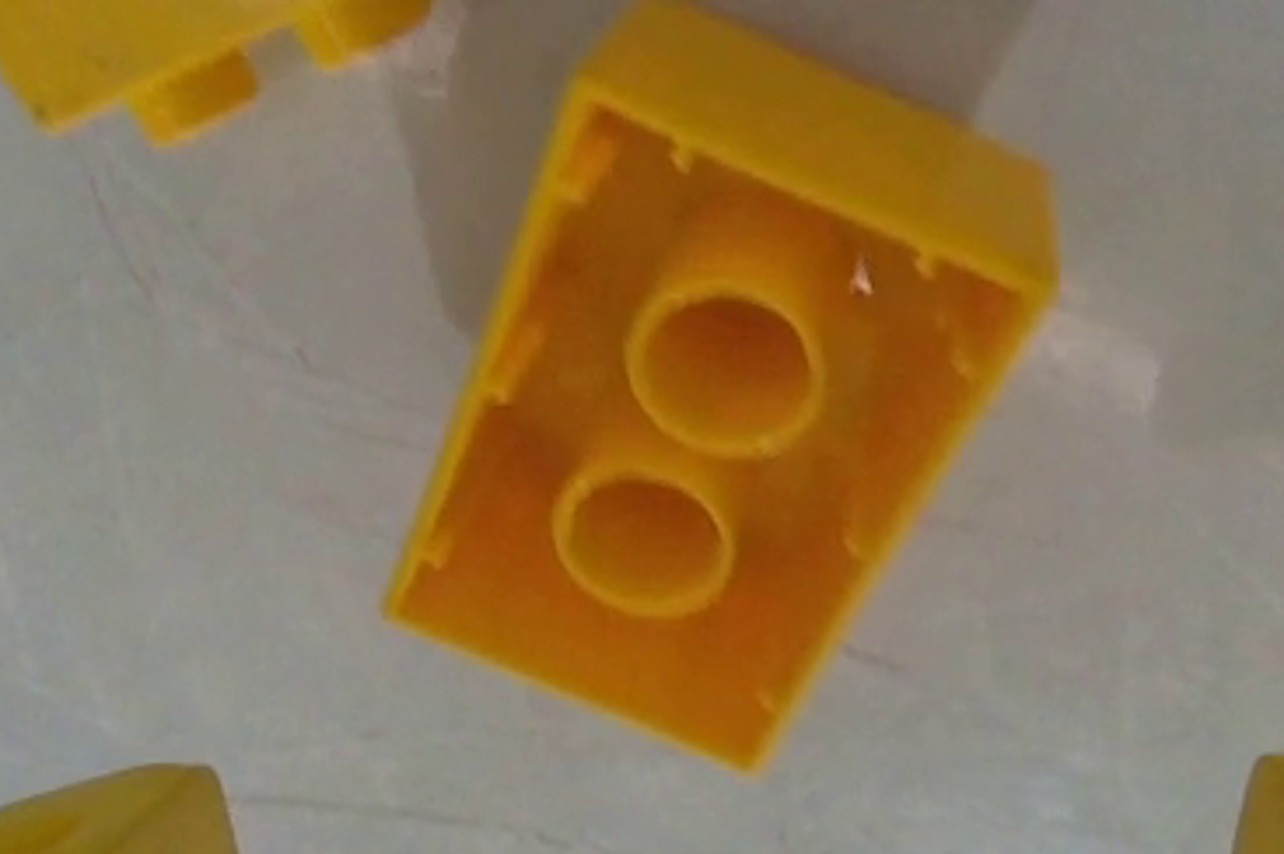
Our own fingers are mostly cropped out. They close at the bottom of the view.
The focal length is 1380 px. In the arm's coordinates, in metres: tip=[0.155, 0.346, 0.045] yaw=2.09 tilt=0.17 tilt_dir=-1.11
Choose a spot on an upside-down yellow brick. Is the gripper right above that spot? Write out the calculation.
Upside-down yellow brick: at (725, 379)
Spot straight below the gripper: (762, 674)
Gap right in the image ≈ -0.002 m
Gap up in the image ≈ 0.027 m
Image right, in the arm's axes = (cos(yaw), sin(yaw)) = (cos(2.09), sin(2.09)) = (-0.496, 0.868)
Image up, in the arm's axes = (-sin(yaw), cos(yaw)) = (-0.868, -0.496)
Move = gap right · image right + gap up · image up = -0.002 · (-0.496, 0.868) + 0.027 · (-0.868, -0.496) = (-0.022, -0.015) m
Goal = tip + move = (0.155, 0.346) + (-0.022, -0.015) = (0.133, 0.331) m
Distance to move = √((-0.022)² + (-0.015)²) = 0.027 m
Lined up (within 0.02 m)? 0.027 ≥ 0.02, so no
